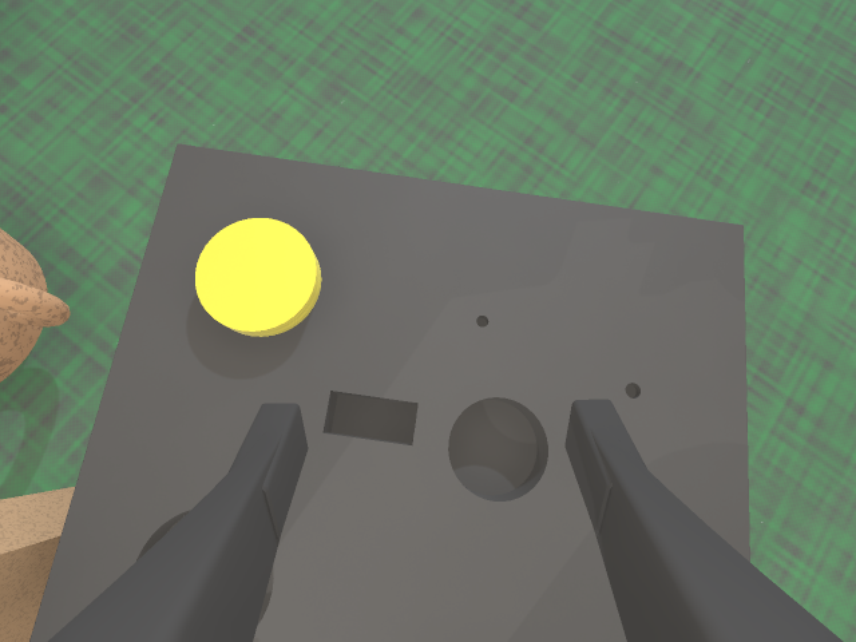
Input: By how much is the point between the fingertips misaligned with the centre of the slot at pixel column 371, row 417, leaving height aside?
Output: 2.0 cm.
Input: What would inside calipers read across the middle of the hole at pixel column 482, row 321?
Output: 0.4 cm.
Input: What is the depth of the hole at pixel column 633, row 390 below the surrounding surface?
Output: 0.3 cm.
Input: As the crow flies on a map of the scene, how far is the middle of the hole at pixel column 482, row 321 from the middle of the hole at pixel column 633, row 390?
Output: 5.7 cm.
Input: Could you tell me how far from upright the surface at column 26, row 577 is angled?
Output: 0°.
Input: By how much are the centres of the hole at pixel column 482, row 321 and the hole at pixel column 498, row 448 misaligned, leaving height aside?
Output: 4.4 cm.
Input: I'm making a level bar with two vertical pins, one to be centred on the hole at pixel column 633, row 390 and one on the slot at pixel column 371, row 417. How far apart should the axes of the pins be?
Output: 9.1 cm.
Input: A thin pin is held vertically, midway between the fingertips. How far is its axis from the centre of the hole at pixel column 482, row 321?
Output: 4.1 cm.
